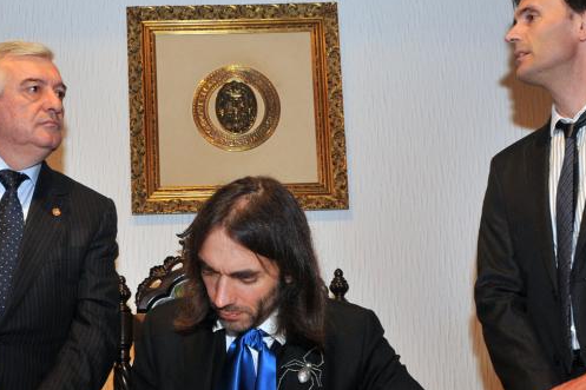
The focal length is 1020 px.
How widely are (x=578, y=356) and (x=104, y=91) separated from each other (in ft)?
7.43

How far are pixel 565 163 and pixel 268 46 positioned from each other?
168 centimetres

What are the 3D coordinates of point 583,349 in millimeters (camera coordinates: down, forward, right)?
(381, 2549, 711)

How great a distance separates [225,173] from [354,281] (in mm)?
663

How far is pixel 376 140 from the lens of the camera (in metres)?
4.16

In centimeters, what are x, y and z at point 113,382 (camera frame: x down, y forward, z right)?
(63, 338, -60)

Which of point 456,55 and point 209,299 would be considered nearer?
point 209,299

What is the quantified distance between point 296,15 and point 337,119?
0.46 metres

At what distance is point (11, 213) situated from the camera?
2.71m

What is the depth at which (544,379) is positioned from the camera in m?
2.46

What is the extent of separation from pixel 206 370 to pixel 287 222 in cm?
41

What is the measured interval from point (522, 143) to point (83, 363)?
1.42 metres

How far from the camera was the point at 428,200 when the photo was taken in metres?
4.14

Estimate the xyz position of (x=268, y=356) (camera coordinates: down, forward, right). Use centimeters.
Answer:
(38, 240, -6)

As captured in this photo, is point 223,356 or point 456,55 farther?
point 456,55

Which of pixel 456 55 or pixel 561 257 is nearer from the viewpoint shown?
pixel 561 257

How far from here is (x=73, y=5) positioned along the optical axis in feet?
13.6

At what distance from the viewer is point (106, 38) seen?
13.6ft

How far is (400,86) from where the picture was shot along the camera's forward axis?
4213mm

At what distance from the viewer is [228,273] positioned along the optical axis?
2.36 m

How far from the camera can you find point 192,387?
2.39m
